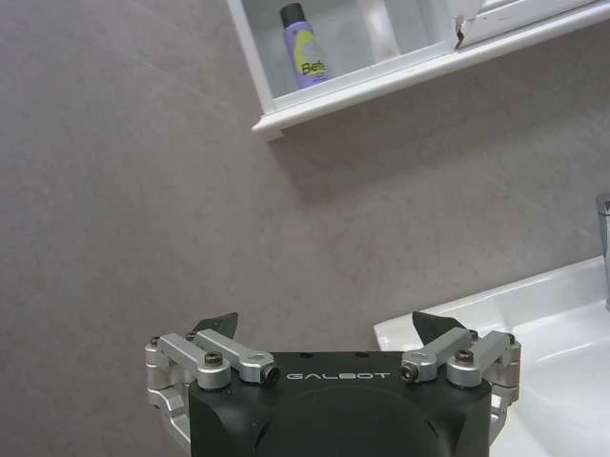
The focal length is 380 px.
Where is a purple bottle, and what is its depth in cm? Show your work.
Pixel: (308, 62)
Opposite edges: (288, 49), (315, 40)
Apparent size = sqrt((315 - 288)^2 + (49 - 40)^2) = 28 px
True size: about 3.0 cm
Distance from the camera = focal length * true size / apparent size = 380 * 3.0 / 28 = 40.7 cm
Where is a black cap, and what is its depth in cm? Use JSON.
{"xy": [293, 16], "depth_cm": 38.6}
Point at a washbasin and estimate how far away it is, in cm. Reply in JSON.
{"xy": [556, 313], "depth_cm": 46.6}
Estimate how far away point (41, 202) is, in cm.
46.5
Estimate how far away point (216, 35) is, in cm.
43.7
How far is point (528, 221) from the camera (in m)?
0.473
